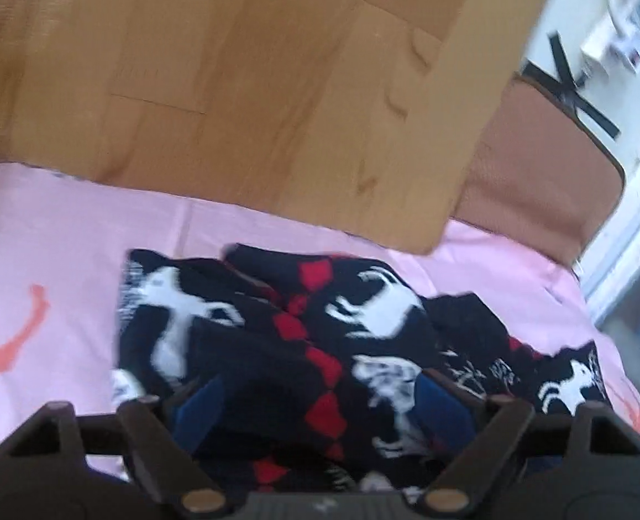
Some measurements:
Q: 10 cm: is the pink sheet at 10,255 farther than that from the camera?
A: yes
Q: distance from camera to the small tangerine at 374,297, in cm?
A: not in view
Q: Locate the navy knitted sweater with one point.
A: 314,337
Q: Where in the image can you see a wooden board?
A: 232,50
